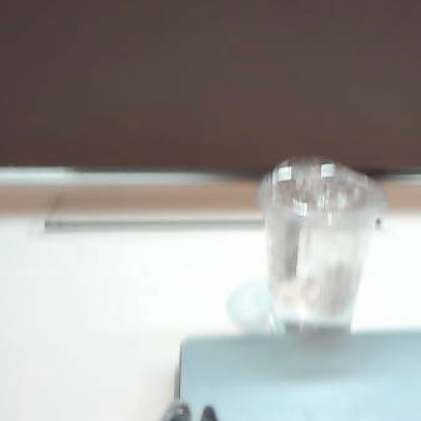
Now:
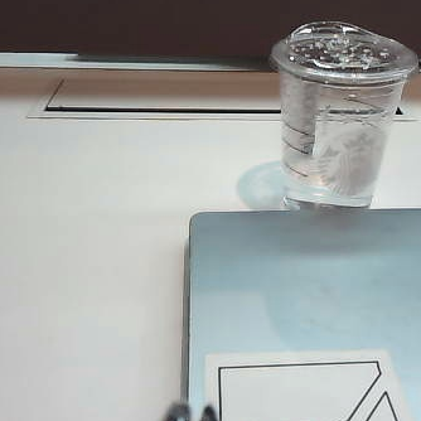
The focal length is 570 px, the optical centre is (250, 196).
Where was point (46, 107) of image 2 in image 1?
[44, 223]
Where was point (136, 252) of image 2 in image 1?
[129, 377]
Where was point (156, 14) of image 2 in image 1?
[151, 133]
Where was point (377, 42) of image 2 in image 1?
[351, 178]
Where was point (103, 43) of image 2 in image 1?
[101, 158]
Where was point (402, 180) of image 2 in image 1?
[381, 296]
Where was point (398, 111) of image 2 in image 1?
[378, 222]
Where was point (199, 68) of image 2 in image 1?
[191, 179]
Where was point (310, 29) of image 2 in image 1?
[291, 167]
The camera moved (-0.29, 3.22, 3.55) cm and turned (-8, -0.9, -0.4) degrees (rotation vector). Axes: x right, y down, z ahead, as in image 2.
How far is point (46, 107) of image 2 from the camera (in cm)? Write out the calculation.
Same point in image 1: (44, 223)
Lens distortion: small
Without the rotation = (44, 223) rotated by (8, 0.9, 0.4) degrees = (54, 142)
Disparity in y = 142 - 107 = 35 px
Pixels from centre = 142 - 196 = -54 px
Depth = (focal length * move down - pixels from centre * move ahead) / disparity = (570 * 3.22 - (-54) * 3.55) / 35 = (1835.4 - (-191.7)) / 35 = 2027.1 / 35 = 57.9 cm
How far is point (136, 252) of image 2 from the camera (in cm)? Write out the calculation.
Same point in image 1: (129, 377)
Lens distortion: small
Without the rotation = (129, 377) rotated by (8, 0.9, 0.4) degrees = (141, 291)
Disparity in y = 291 - 252 = 39 px
Pixels from centre = 291 - 196 = 95 px
Depth = (focal length * move down - pixels from centre * move ahead) / disparity = (570 * 3.22 - 95 * 3.55) / 39 = (1835.4 - 337.25) / 39 = 1498.15 / 39 = 38.4 cm
